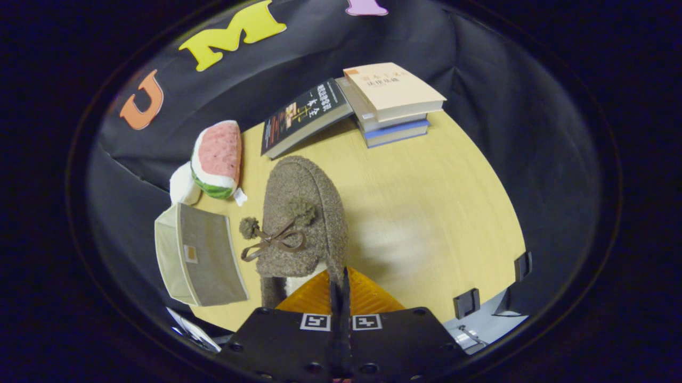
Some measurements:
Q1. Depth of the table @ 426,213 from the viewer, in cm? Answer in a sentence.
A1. Along the camera's viewing axis, the table @ 426,213 is 30.3 cm out.

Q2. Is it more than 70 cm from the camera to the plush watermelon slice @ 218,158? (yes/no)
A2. no

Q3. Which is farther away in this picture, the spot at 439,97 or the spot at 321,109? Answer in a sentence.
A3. Of the spot at 439,97 and the spot at 321,109, the camera is farther from the spot at 321,109.

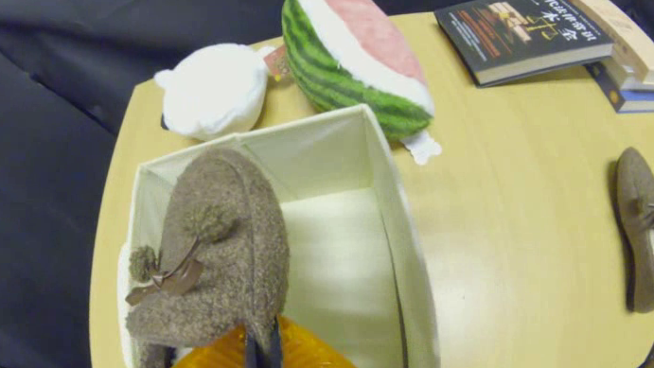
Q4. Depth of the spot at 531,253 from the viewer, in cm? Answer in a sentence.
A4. Along the camera's viewing axis, the spot at 531,253 is 27.4 cm out.

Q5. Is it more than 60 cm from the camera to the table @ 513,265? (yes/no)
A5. no

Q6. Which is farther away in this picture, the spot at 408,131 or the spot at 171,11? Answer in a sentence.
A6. Of the spot at 408,131 and the spot at 171,11, the camera is farther from the spot at 171,11.

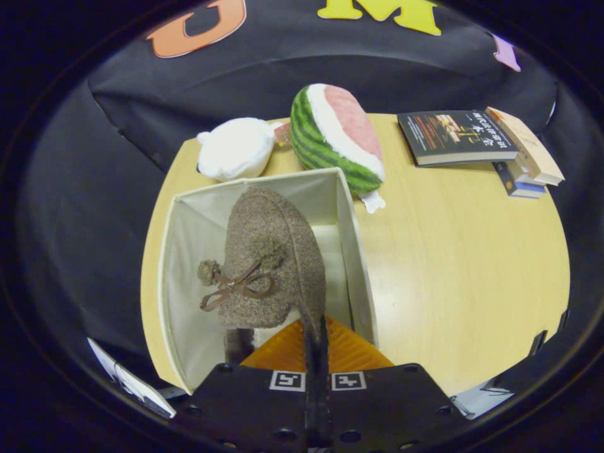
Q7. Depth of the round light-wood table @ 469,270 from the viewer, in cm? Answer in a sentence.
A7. Along the camera's viewing axis, the round light-wood table @ 469,270 is 25.5 cm out.

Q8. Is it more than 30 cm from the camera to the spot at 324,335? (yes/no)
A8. no

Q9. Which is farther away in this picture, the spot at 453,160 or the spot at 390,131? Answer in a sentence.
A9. Of the spot at 453,160 and the spot at 390,131, the camera is farther from the spot at 390,131.

